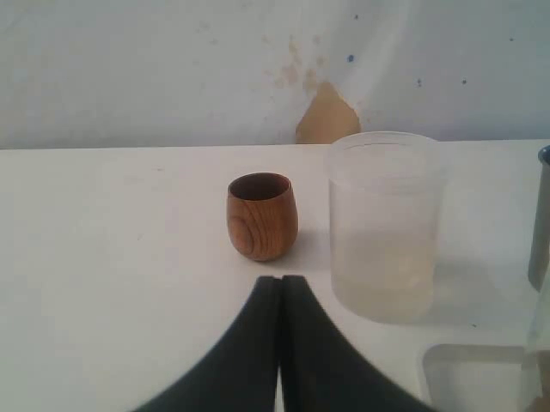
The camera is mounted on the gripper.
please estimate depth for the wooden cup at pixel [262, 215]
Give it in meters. About 0.404 m
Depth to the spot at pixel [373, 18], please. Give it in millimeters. About 608 mm
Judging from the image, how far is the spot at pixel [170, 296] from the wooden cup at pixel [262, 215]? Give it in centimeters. About 11.7 cm
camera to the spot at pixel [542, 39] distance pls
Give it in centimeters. About 60.5 cm
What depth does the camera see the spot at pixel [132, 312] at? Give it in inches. About 15.5 in
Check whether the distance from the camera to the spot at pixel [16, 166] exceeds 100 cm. No
